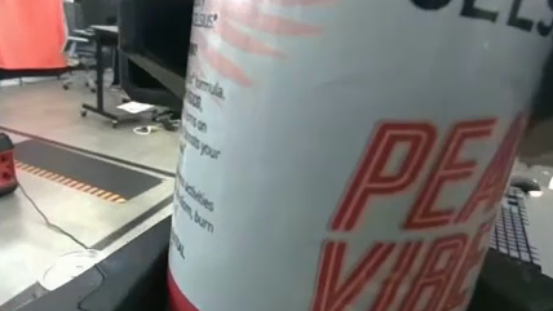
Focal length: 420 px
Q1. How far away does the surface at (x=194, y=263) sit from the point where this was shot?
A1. about 6.7 centimeters

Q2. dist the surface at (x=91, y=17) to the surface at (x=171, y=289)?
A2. about 463.6 centimeters

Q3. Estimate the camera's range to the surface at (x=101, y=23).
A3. about 404.3 centimeters

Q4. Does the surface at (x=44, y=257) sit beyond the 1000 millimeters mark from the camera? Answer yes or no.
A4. yes

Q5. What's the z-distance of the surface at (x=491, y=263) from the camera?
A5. about 7.7 centimeters

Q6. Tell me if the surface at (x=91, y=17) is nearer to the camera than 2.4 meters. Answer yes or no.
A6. no

